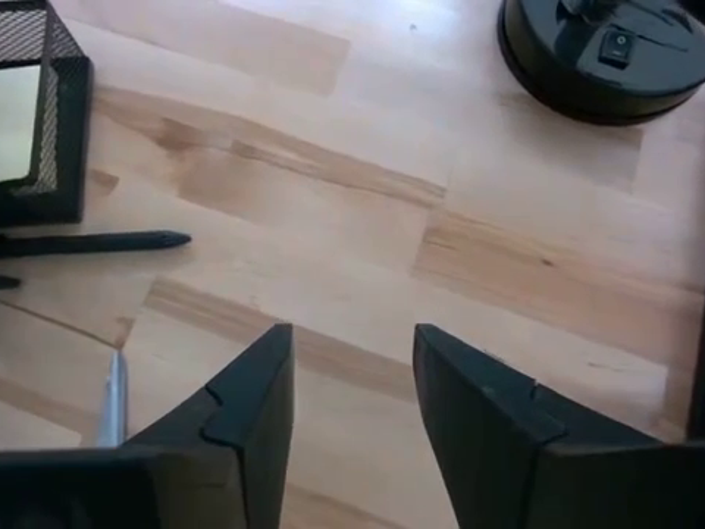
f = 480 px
### What is the depth value of pixel x=259, y=334? I need it in centimetres.
About 24.5 cm.

### Which of these is closer to the viewer: pixel x=43, y=140 or pixel x=683, y=33?
Pixel x=43, y=140 is the nearer one.

### Pixel x=248, y=152 — depth? I need it in centimetres.
27.3 cm, roughly.

### what is distance of pixel x=323, y=444 to the camera
I need it in centimetres.
Its depth is about 23.3 cm.

### Camera-to-pixel x=44, y=419 range? I need it in centimetres.
Roughly 22.7 cm from the viewpoint.

### I'm wondering how far pixel x=323, y=444 is from pixel x=683, y=33. I need it in centimetres.
The distance is about 29.8 cm.

### What is the depth value of pixel x=676, y=379? I need it in centimetres.
It's roughly 25.0 cm from the lens.

### Give me the direct distance from pixel x=676, y=379 to pixel x=44, y=419. I need it in centimetres.
31.8 cm

